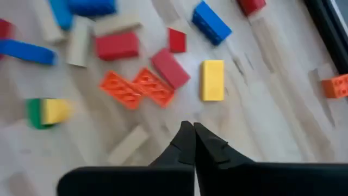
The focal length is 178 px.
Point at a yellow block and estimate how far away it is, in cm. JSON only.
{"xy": [211, 80], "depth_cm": 26.4}
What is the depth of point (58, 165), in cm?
29.2
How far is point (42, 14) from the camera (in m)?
0.277
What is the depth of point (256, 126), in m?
0.295
